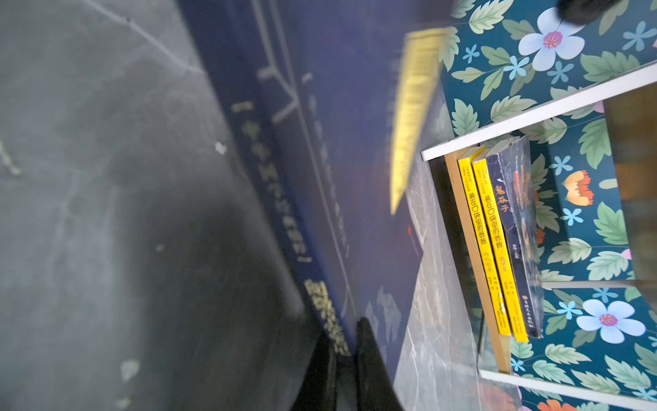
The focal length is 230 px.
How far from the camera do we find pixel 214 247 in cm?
8.4

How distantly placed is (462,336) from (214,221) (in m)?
0.316

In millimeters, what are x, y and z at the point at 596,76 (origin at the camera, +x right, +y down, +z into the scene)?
(419, -190, 381)

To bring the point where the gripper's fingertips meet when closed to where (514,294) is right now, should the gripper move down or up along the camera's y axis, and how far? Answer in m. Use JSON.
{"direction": "down", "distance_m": 0.053}

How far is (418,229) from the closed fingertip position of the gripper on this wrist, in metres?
0.164

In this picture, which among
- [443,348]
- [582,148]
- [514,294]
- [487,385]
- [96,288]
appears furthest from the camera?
[582,148]

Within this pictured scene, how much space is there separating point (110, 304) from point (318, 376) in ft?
0.194

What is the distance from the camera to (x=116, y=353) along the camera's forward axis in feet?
0.199

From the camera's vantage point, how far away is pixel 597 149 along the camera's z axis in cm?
40.1

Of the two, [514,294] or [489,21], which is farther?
[489,21]

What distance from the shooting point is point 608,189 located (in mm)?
404

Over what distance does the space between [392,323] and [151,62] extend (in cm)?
18.3

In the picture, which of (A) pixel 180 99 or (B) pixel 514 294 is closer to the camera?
(A) pixel 180 99

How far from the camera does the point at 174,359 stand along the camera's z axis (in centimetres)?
7.0

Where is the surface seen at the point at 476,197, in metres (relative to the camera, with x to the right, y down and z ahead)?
(0.150, -0.001, 0.262)

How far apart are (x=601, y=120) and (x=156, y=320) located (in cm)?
60.8

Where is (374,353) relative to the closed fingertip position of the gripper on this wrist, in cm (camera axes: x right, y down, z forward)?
(1.1, -0.6, -2.3)

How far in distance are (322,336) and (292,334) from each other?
2.8 cm

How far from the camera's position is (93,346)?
0.190 feet

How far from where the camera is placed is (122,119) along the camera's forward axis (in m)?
0.070

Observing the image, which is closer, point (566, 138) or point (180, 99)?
point (180, 99)

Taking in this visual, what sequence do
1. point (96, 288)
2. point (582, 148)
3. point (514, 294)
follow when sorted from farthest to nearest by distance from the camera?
point (582, 148) → point (514, 294) → point (96, 288)

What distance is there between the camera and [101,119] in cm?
6.6

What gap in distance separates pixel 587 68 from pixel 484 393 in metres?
0.506

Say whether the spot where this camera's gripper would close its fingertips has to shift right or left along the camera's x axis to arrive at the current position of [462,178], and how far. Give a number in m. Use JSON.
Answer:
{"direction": "right", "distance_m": 0.137}

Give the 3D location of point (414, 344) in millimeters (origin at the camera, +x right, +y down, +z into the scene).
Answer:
(58, 112, 189)

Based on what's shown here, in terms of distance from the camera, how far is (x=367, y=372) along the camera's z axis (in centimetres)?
6.5
